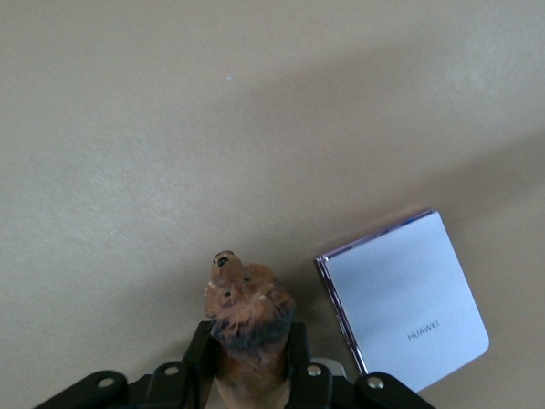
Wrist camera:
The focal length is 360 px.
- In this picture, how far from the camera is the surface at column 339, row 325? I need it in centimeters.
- 19.0 cm, roughly.
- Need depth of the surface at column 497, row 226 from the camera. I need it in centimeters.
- It's roughly 21.1 cm from the lens.
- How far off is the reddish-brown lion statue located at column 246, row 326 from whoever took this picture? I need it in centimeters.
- Looks like 13.0 cm.
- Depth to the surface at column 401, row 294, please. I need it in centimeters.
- It's 18.7 cm away.
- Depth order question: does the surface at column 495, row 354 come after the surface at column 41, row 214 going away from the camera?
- yes
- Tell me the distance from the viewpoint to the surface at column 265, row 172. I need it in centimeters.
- Approximately 19.3 cm.
